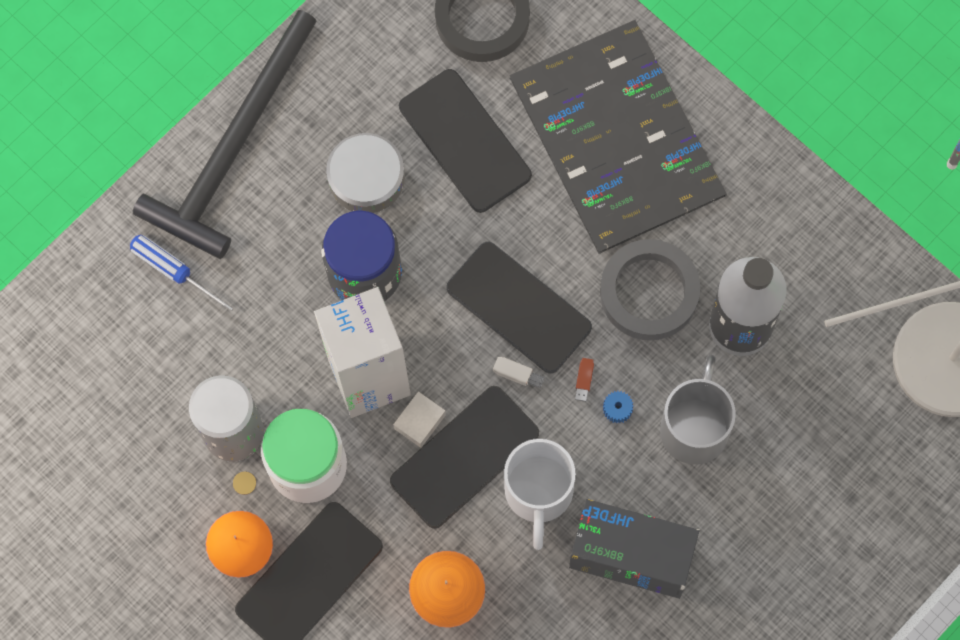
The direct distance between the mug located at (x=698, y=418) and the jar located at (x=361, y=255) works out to 0.40 metres.
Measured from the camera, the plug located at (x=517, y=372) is 2.58 metres away.
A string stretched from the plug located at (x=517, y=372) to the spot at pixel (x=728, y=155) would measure 0.34 metres.
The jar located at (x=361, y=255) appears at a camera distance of 2.52 metres.
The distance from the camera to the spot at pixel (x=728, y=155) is 2.65 metres.
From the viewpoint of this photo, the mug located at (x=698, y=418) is 2.57 metres away.
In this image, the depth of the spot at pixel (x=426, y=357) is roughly 2.60 metres.
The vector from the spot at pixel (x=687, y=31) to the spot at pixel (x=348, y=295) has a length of 1.15 metres.
